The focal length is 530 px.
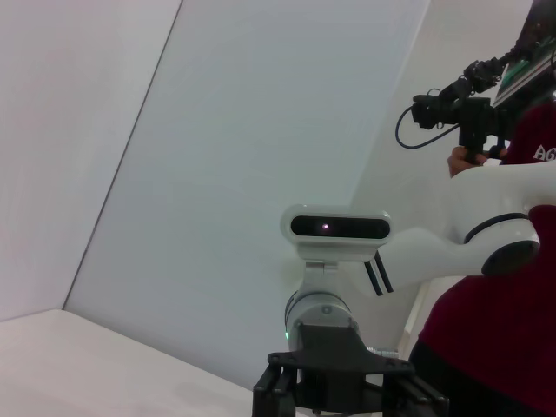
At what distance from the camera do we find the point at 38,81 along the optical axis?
0.60m

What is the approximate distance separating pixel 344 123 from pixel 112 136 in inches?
13.92

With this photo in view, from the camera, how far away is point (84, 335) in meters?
0.76

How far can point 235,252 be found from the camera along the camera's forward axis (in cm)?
83.0

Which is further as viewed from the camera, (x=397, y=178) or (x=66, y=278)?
(x=397, y=178)

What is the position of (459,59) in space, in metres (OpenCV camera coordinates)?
(0.564, -0.456, 1.610)

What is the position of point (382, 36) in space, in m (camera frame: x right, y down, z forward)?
(0.172, -0.272, 0.828)

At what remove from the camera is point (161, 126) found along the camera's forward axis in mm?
827

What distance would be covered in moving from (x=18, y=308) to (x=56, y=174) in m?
0.19

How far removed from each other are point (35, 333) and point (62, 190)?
191mm

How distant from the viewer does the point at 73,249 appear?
0.79 metres

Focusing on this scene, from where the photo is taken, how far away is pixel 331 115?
2.717 feet

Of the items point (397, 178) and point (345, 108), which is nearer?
point (345, 108)

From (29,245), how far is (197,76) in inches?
13.83

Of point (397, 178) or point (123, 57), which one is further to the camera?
point (397, 178)

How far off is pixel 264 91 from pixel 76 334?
454 millimetres

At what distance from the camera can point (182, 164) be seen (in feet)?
2.72

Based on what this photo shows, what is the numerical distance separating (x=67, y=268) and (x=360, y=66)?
0.54 metres

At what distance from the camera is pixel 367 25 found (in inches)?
32.59

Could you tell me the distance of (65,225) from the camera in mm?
753

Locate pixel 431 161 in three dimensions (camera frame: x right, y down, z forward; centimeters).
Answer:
(47.3, -14.7, 158.1)
